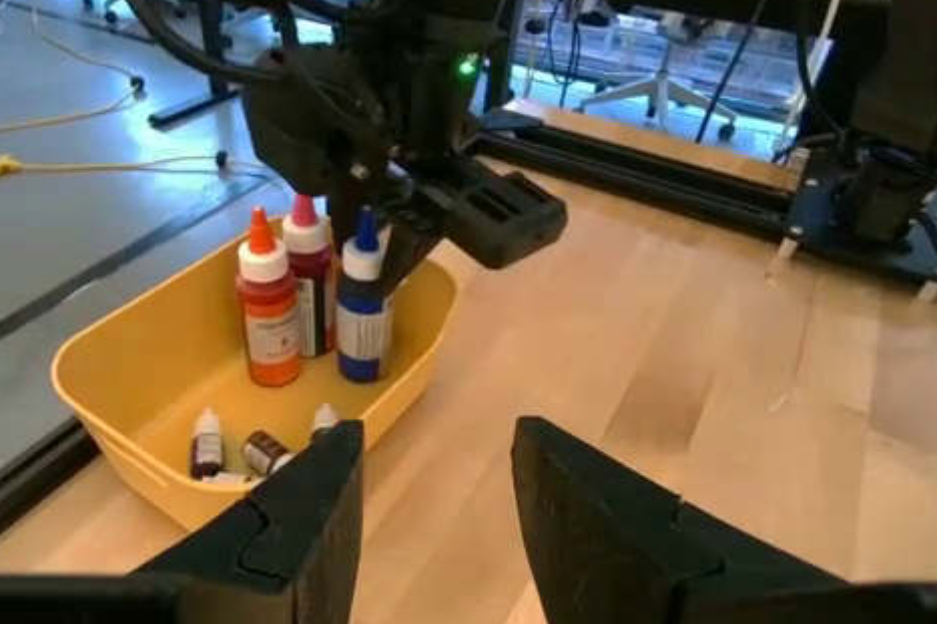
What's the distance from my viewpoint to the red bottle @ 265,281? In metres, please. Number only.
0.373
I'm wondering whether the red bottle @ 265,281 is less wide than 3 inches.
yes
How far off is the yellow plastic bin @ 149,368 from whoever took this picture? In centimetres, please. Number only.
38.2
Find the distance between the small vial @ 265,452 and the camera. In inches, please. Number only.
14.3
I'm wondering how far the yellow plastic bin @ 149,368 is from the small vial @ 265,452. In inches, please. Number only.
3.5
